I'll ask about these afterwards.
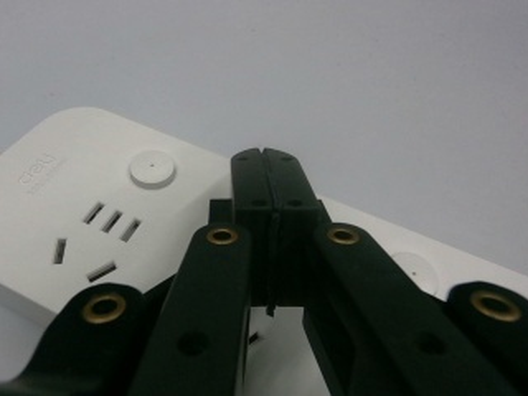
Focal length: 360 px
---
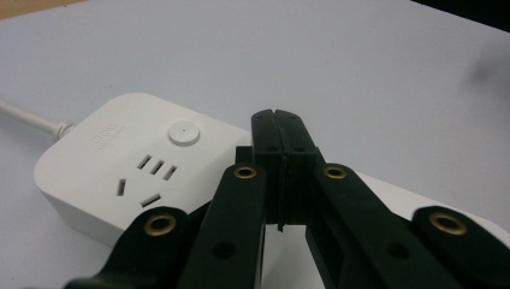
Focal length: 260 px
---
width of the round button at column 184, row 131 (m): 0.014
